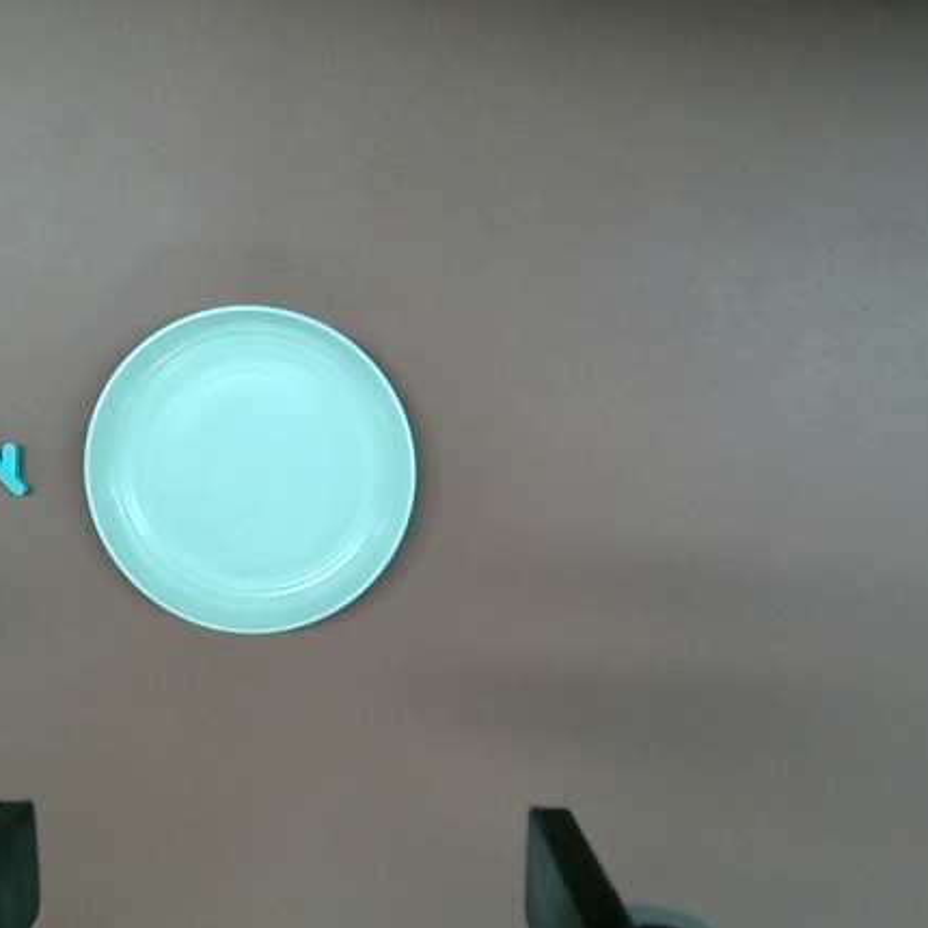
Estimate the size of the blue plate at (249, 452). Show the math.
True size ≈ 19.9 cm
Opposite edges: (85, 470), (415, 470)
Apparent size = 415 − 85 = 330 px
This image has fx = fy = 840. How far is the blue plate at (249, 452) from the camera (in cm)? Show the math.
Distance from the camera = focal length × true size ÷ apparent size = 840 × 19.9 ÷ 330 = 50.7 cm
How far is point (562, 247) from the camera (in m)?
0.498
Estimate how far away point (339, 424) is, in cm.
51.0
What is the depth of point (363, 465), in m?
0.514
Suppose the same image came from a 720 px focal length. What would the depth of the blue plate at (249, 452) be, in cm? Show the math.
Distance from the camera = focal length × true size ÷ apparent size = 720 × 19.9 ÷ 330 = 43.4 cm
